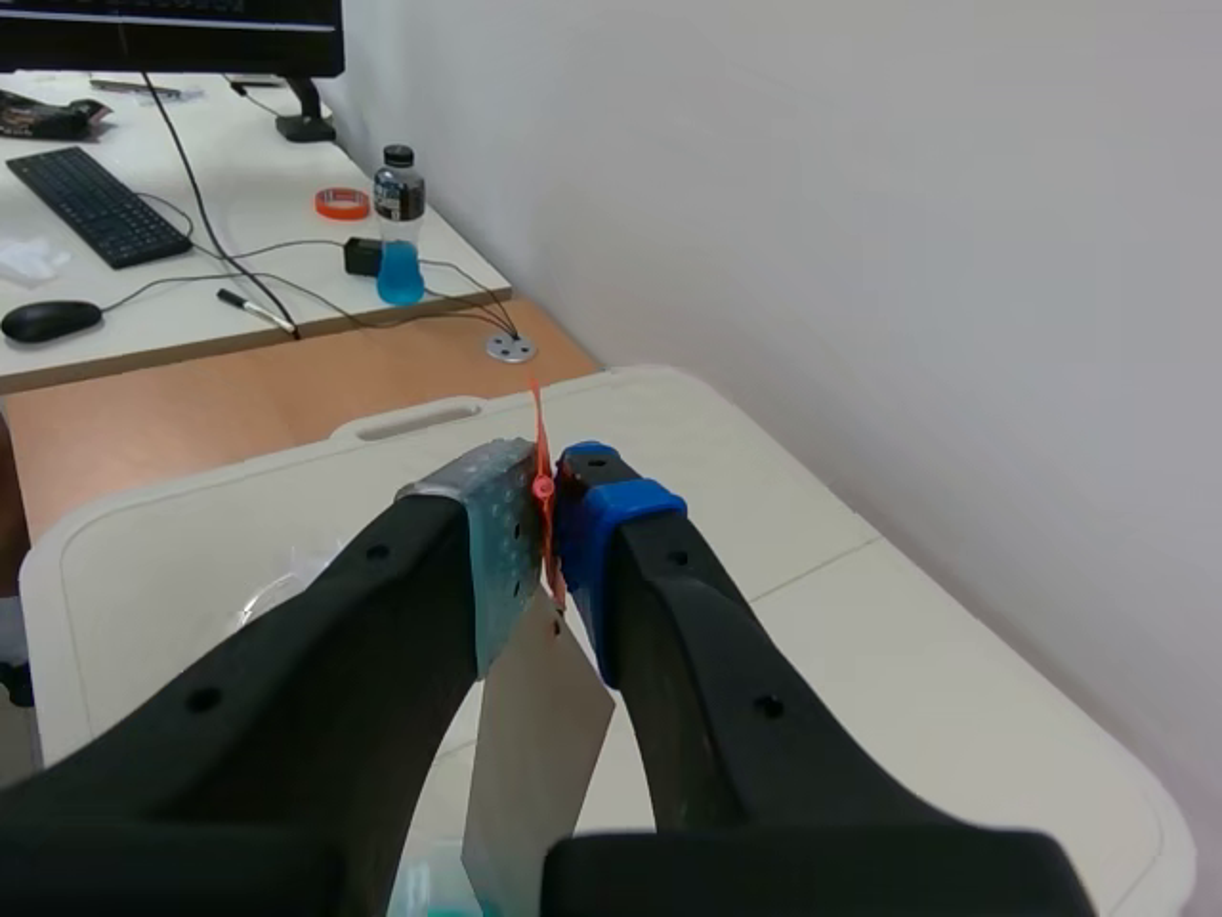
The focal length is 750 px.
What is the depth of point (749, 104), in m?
0.75
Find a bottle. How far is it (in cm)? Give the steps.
Location: (396, 182)
Edge pixels: (400, 146), (400, 304)
Size in the image = 304 − 146 = 158 px
True size ≈ 22.6 cm
Distance = focal length × true size ÷ size in the image = 750 × 22.6 ÷ 158 = 107.3 cm
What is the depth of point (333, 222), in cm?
126.0
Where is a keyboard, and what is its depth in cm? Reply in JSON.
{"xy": [104, 211], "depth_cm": 113.9}
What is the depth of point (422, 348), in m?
1.05
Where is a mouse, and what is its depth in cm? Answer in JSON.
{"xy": [35, 323], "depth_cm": 90.4}
